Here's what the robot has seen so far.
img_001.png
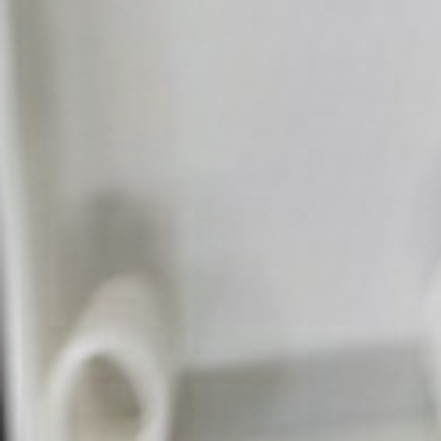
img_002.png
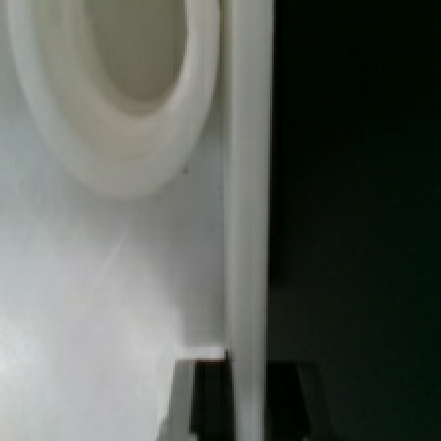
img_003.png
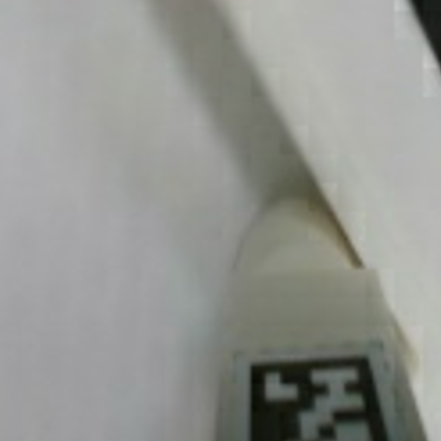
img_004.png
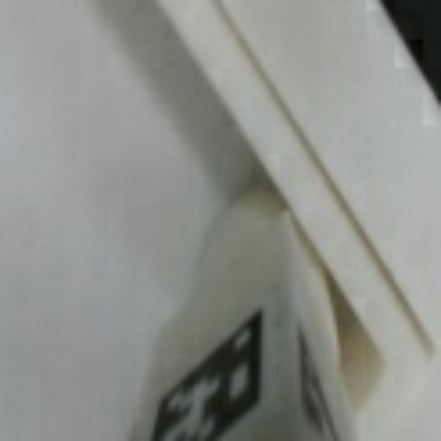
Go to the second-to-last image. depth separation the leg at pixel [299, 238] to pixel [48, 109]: 2.0 centimetres
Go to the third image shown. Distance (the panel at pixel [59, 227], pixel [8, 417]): 3.3 centimetres
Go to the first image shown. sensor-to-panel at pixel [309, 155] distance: 18.3 centimetres
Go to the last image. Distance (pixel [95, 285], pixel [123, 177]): 1.8 centimetres
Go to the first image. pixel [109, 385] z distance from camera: 19.1 centimetres
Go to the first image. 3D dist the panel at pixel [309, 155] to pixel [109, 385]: 7.9 centimetres
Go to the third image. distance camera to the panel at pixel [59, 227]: 14.8 centimetres
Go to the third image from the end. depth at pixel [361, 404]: 13.0 centimetres
